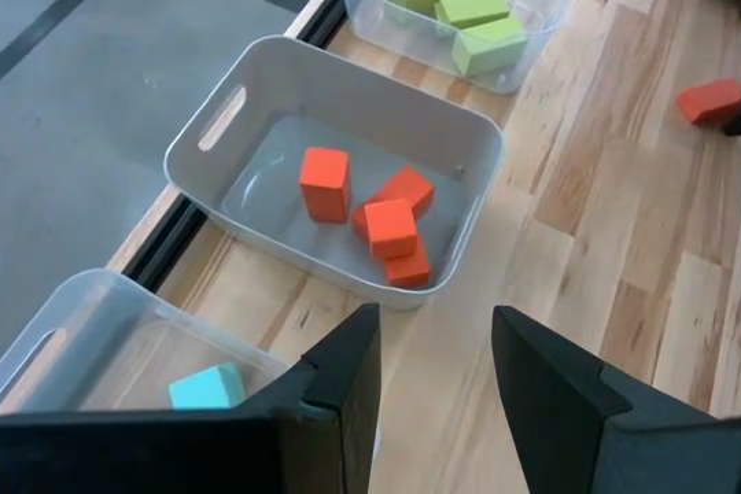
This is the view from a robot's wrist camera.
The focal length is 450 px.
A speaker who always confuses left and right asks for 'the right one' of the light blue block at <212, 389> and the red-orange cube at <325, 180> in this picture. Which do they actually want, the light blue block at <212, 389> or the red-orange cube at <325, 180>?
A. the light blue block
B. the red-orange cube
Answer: A
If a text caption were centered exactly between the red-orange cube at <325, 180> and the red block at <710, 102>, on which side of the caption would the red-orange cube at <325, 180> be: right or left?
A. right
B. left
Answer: B
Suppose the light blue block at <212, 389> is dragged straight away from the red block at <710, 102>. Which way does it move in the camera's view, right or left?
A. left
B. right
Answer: A
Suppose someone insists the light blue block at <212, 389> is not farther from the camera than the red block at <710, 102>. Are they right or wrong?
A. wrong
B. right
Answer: B
